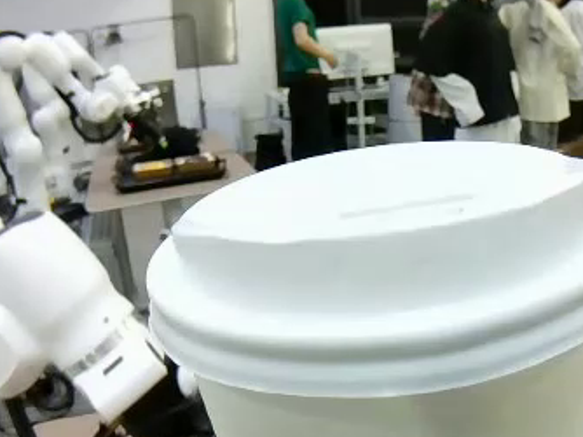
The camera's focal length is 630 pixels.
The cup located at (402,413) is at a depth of 7.6 cm.
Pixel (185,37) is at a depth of 616.3 cm.
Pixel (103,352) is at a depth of 50.7 cm.
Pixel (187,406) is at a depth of 53.2 cm.
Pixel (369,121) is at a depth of 498.1 cm.
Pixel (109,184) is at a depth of 229.5 cm.
